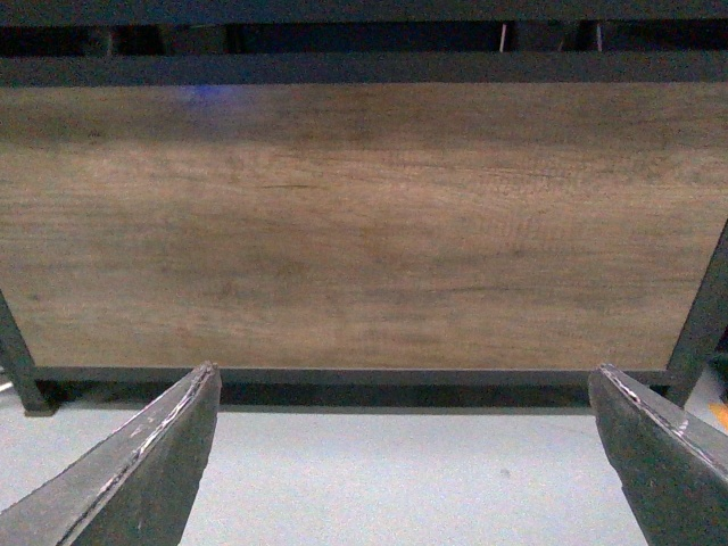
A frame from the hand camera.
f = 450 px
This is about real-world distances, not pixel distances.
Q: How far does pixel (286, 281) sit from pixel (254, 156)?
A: About 16.8 centimeters.
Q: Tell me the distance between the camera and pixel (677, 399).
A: About 67.9 centimeters.
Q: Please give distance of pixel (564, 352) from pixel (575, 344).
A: About 1.9 centimeters.
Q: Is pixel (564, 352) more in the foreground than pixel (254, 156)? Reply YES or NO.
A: NO.
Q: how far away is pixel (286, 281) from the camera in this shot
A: About 59.4 centimeters.
